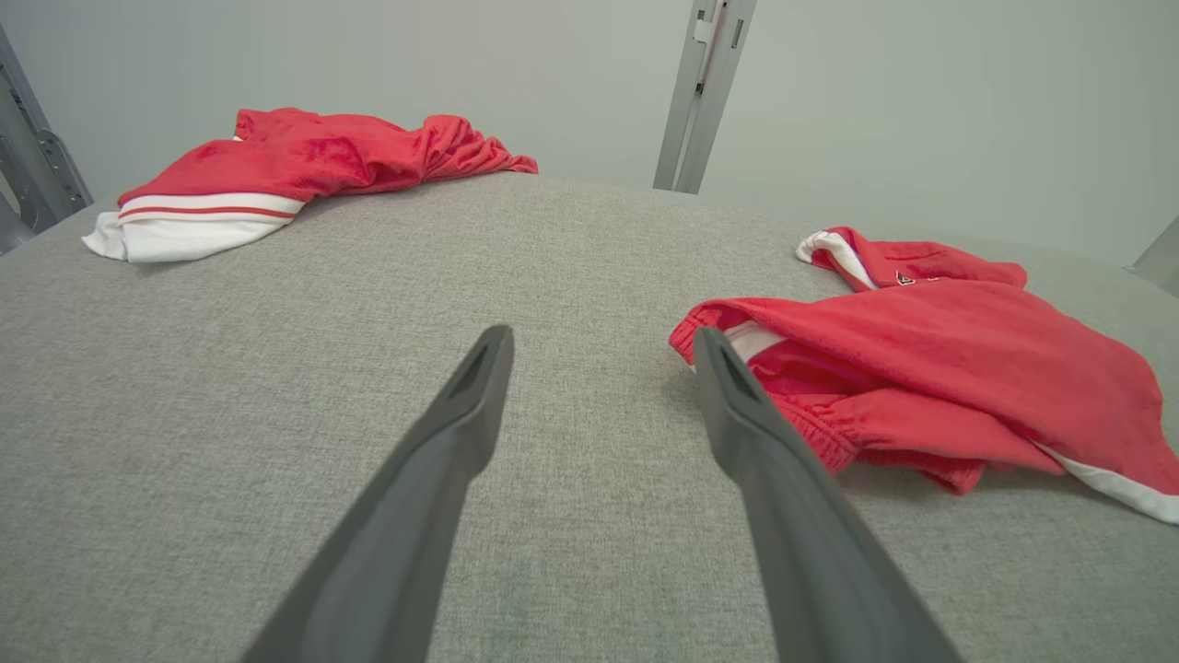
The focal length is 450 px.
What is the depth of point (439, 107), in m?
0.676
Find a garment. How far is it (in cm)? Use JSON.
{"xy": [239, 185], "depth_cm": 27.6}
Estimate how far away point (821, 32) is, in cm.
61.2
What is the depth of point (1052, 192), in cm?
75.5
